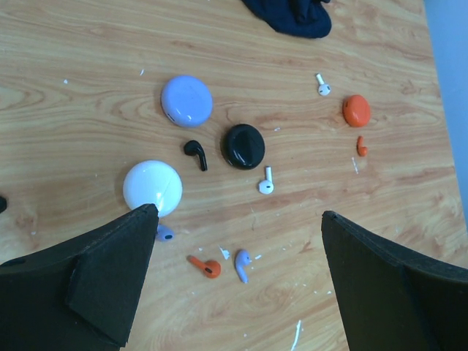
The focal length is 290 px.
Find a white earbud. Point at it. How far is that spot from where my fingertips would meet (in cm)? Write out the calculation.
Where the fingertips would meet: at (237, 213), depth ≈ 14.9 cm
White earbud: at (265, 186), depth ≈ 31.6 cm
Ahead = object depth − fingertip depth = 31.6 − 14.9 = 16.7 cm
Right of the fingertips ≈ 3.1 cm
Down from the fingertips ≈ -1.0 cm
Distance = √(ahead² + right² + down²) = √(16.7² + 3.1² + (-1.0)²) = 17.0 cm
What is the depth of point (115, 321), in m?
0.104
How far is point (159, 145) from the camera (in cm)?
26.4
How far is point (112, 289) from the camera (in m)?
0.101
